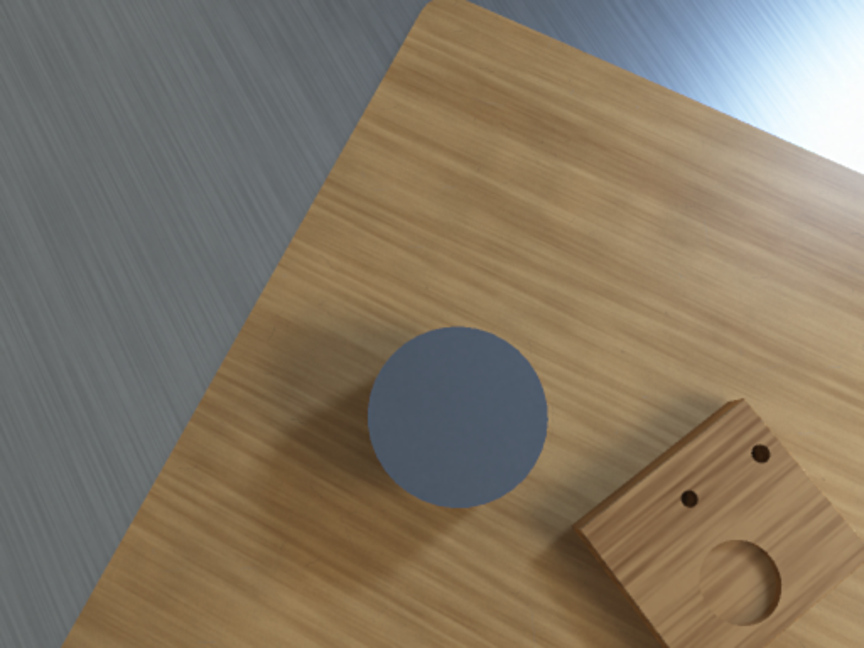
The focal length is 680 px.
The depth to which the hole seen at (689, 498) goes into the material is 1.1 cm.
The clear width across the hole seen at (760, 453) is 0.7 cm.
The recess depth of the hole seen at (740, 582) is 0.4 cm.
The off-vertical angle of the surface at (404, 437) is 90°.
